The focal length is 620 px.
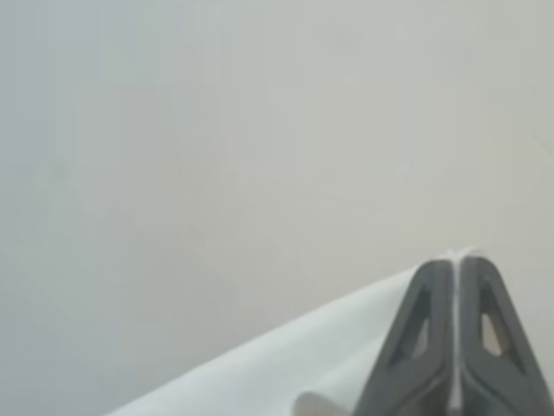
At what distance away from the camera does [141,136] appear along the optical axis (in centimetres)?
63.8

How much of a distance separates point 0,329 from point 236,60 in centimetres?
35.9

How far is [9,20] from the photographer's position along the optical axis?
25.84 inches

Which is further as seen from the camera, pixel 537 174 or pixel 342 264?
pixel 342 264

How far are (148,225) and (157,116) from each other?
10.3cm

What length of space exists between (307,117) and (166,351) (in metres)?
0.273

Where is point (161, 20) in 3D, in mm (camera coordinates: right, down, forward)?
(-95, -164, 617)

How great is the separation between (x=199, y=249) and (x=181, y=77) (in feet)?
0.520

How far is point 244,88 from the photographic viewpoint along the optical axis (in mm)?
605

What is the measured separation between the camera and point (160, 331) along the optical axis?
2.175 feet

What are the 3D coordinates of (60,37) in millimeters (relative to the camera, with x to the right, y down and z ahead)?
(-182, -150, 645)

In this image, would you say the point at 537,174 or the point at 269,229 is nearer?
the point at 537,174

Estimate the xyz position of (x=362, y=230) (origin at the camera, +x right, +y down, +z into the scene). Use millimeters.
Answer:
(79, 20, 592)

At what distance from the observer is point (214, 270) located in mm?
638

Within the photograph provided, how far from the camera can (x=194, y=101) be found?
24.38 inches

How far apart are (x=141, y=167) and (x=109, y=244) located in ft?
0.270

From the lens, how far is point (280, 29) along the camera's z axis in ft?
1.929

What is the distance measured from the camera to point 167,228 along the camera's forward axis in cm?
64.5

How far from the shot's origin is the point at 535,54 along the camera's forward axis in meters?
0.525

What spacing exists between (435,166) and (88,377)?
1.341 ft
